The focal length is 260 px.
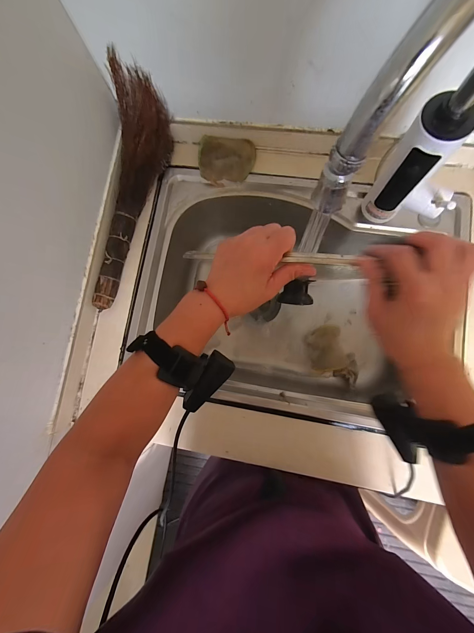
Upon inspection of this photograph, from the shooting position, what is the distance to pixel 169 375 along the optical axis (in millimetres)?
255

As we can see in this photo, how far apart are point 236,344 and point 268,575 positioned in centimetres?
45.9

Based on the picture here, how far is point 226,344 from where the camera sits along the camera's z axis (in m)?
0.635

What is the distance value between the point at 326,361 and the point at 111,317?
1.556 feet

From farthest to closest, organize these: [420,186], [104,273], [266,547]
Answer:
[104,273] → [420,186] → [266,547]

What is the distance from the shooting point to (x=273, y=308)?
0.656m

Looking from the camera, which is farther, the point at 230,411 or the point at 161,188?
the point at 161,188

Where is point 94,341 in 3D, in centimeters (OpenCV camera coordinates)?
(-27.1, 4.7, 50.1)

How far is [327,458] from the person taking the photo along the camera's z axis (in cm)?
44.6

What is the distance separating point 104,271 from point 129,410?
0.327m

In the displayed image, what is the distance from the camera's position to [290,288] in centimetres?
47.9

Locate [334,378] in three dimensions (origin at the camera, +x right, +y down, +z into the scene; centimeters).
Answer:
(22.7, 14.4, 61.4)

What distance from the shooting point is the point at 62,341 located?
438 mm

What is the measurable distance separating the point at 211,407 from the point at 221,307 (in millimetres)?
252

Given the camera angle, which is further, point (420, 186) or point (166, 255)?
point (166, 255)

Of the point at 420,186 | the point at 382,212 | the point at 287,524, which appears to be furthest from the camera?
the point at 382,212

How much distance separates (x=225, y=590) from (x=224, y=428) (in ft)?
0.890

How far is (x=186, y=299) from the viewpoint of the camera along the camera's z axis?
28.3cm

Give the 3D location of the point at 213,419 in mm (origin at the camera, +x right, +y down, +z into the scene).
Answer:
(-41, 177, 455)

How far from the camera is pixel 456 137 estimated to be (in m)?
0.284

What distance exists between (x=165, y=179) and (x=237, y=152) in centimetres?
15.1

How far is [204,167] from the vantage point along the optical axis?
1.670 feet

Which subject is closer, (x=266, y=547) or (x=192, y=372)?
(x=266, y=547)
